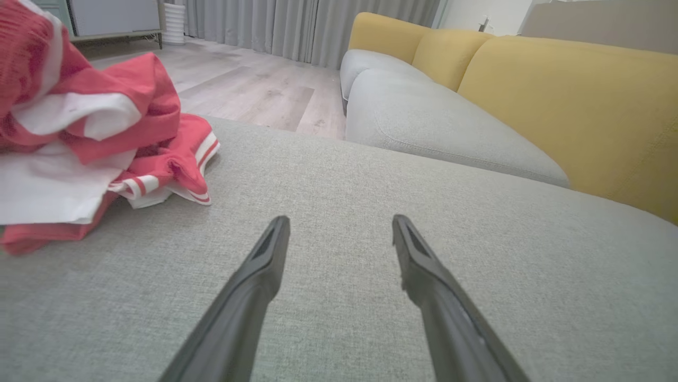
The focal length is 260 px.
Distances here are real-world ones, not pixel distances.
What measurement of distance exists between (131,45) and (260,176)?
291.1 cm

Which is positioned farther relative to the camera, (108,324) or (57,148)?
(57,148)

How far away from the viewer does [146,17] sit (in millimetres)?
2034

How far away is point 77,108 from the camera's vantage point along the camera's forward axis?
0.156 metres

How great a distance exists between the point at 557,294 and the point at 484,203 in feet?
0.415

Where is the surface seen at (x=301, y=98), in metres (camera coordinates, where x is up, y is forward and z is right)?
(0.767, 1.911, -0.281)

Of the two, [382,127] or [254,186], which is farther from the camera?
[382,127]

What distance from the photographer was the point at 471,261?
0.225 meters

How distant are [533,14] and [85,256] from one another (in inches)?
85.16

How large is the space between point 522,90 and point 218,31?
11.572 feet

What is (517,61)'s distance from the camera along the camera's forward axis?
1.057m

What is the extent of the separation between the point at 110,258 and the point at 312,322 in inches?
5.48

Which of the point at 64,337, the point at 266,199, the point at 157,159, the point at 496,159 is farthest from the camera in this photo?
the point at 496,159

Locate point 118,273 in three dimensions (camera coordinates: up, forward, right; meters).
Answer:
(-0.045, 0.159, -0.139)

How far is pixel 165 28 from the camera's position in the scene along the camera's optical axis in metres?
2.331

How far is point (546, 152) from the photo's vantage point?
2.703ft

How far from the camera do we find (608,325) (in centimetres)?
19.9

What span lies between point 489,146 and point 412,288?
69.0 centimetres

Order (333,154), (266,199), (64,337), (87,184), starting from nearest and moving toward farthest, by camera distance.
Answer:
(64,337)
(87,184)
(266,199)
(333,154)

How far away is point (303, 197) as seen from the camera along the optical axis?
0.255m

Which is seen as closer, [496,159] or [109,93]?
[109,93]

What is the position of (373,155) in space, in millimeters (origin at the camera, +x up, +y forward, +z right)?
(71, 390, 51)

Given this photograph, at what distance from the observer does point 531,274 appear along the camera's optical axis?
227mm
